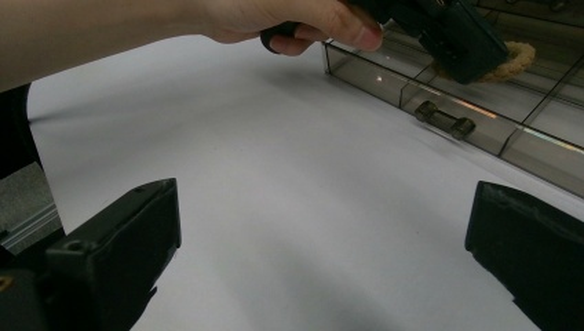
Find the distance between point (x=24, y=179) and the camera. Measure in inches.
Answer:
About 45.8 inches.
Give the depth of point (x=25, y=228) relative to the camera. Measure in inches.
Answer:
About 39.6 inches.
whether point (x=123, y=219) is farther from the viewer than point (x=581, y=210)
Answer:
No.
distance camera point (x=518, y=108)
Measure in inches.
Answer:
About 7.8 inches.
How long would a straight line from point (x=581, y=210) to point (x=518, y=108) be? Measure in inches.
Answer:
About 3.0 inches.
quick q: point (x=307, y=309) farther from cam than point (x=526, y=290)?
Answer:
Yes.
Point (x=24, y=179) to point (x=307, y=309), how far? Measure in inches.
Answer:
About 57.7 inches.
